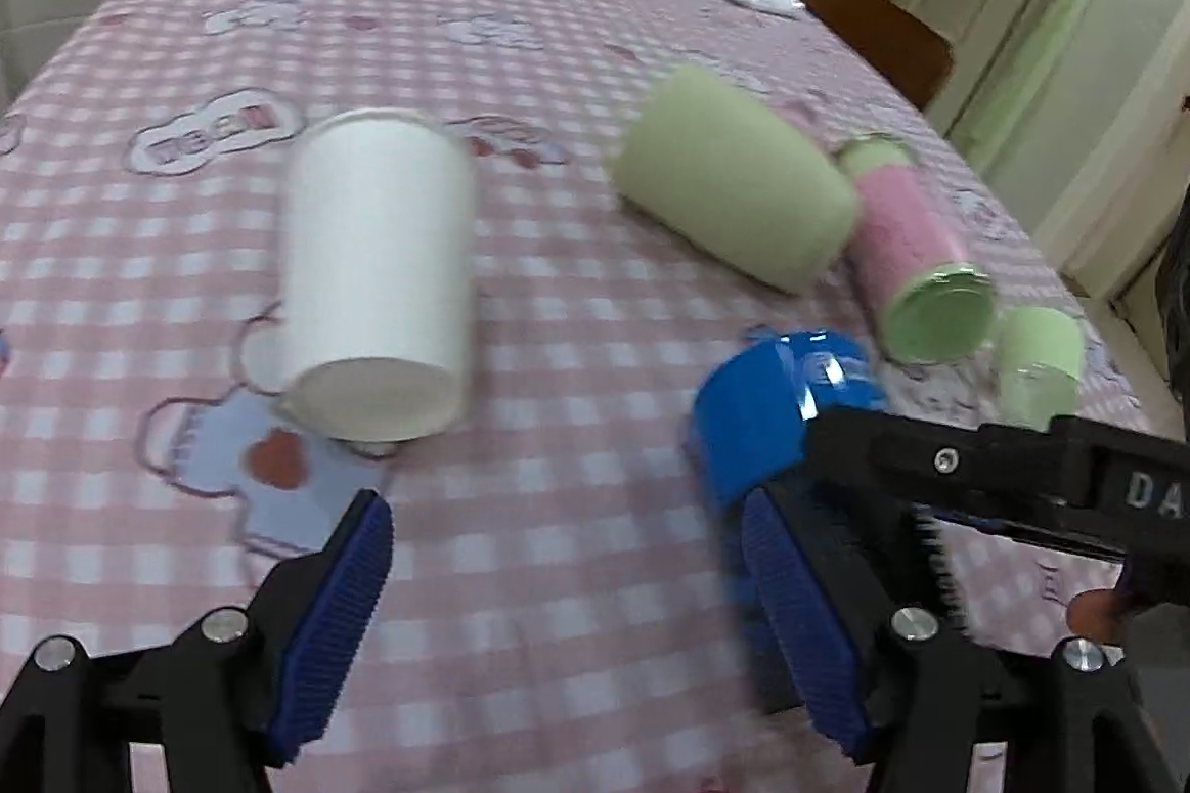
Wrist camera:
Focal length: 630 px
Can you tell how far the pale green cup @ [1040, 341] is from the camera, in m?
0.270 metres.
Report the depth value at the pink-labelled jar @ [931, 304]. In m, please.
Roughly 0.259 metres from the viewpoint.
Looking at the white paper cup @ [381, 188], how wide is it, in m?
Looks like 0.056 metres.
What's the camera depth reading for the white paper cup @ [381, 188], in m?
Roughly 0.175 metres.
